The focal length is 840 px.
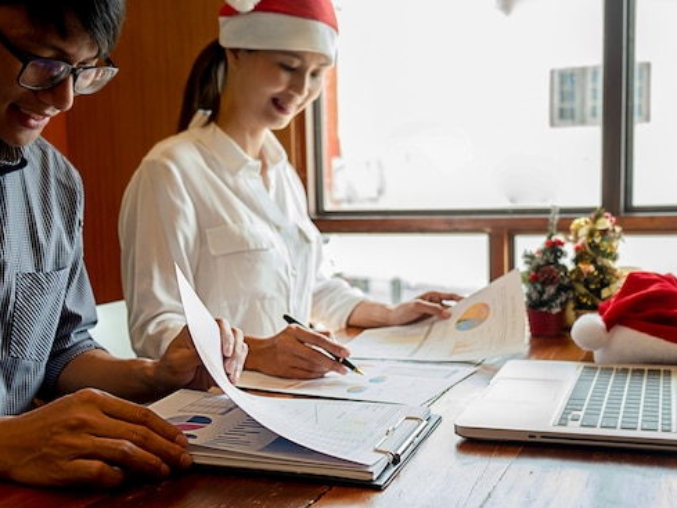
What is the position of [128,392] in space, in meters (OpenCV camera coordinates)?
(-0.34, 0.22, 1.34)

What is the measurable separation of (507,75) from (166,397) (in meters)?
1.99

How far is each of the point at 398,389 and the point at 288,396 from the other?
17 cm

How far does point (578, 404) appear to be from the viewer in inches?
44.4

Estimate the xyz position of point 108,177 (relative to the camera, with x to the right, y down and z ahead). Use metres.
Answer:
(-0.88, -0.29, 3.23)

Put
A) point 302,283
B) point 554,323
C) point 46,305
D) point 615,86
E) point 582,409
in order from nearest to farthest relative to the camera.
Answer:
point 582,409, point 46,305, point 554,323, point 302,283, point 615,86

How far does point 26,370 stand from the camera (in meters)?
1.37

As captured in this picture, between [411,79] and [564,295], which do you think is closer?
[564,295]

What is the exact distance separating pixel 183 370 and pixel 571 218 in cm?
174

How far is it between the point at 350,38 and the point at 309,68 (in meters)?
1.10

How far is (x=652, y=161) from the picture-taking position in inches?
105

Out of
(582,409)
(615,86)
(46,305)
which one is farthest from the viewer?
(615,86)

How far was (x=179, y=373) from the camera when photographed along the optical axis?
1.25m

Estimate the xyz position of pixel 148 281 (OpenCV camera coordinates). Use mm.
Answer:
(-386, 57, 1711)

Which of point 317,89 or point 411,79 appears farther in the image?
point 411,79

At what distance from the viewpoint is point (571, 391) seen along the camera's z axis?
1218 mm

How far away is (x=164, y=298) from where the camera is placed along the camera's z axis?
170cm

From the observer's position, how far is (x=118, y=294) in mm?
3300

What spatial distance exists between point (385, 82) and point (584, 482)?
227cm

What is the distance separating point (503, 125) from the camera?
285 cm

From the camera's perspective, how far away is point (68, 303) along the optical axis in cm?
148

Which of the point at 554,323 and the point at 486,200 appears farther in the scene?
the point at 486,200

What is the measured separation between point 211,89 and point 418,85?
1069mm
